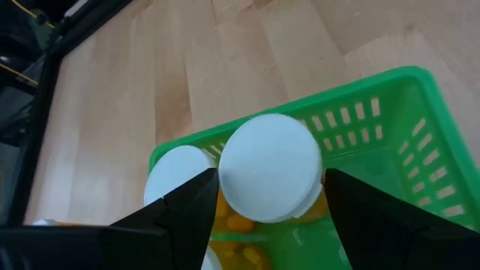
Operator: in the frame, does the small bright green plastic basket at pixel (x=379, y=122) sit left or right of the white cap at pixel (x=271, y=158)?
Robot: Right
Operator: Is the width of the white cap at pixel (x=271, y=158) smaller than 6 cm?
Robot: Yes
